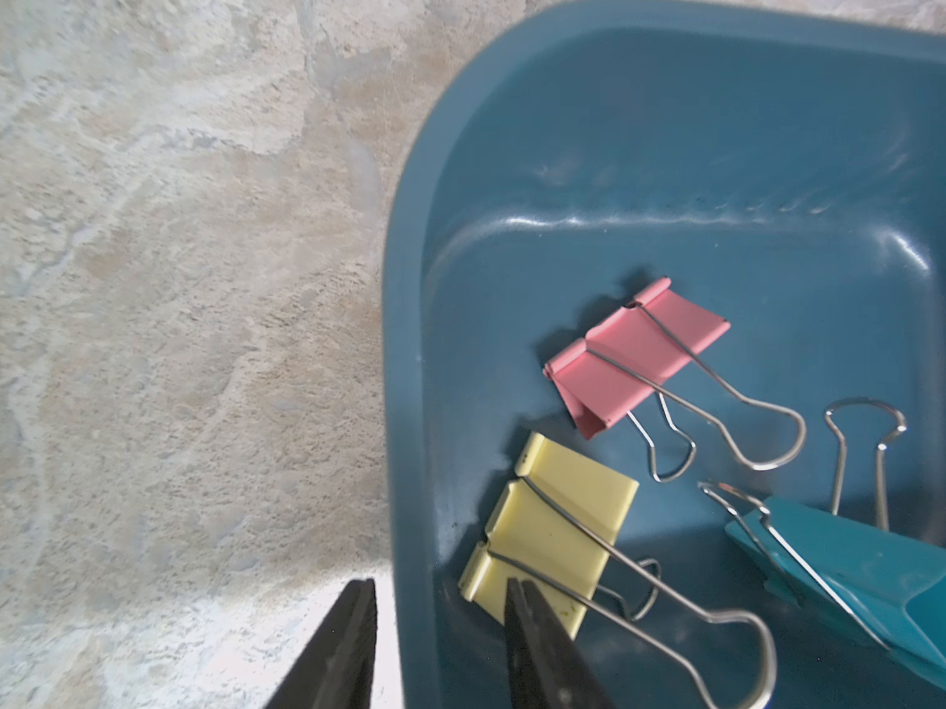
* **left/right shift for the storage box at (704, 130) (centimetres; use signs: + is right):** 6.5
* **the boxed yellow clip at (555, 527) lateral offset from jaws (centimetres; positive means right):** 2.9
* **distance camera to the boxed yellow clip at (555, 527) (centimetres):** 11.6
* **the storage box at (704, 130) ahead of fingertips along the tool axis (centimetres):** 5.6
